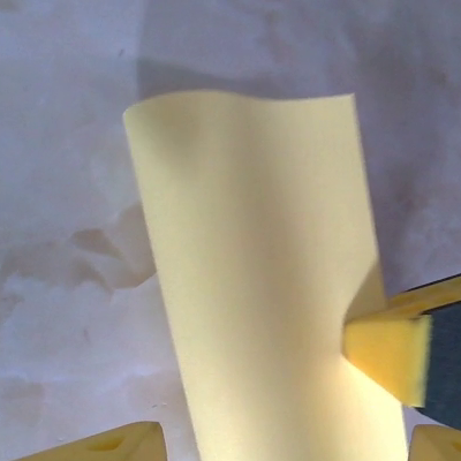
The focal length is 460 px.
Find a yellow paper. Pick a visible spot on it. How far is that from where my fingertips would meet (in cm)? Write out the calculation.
Where the fingertips would meet: at (287, 445), depth ≈ 9.4 cm
Yellow paper: at (263, 289), depth ≈ 16.5 cm
Forward = object depth − fingertip depth = 16.5 − 9.4 = 7.1 cm
Right of the fingertips ≈ -0.8 cm
Down from the fingertips ≈ -3.1 cm
Total distance = √(forward² + right² + down²) = √(7.1² + (-0.8)² + (-3.1)²) = 7.8 cm
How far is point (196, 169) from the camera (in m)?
0.156
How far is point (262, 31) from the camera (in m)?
0.186
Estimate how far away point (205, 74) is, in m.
0.168
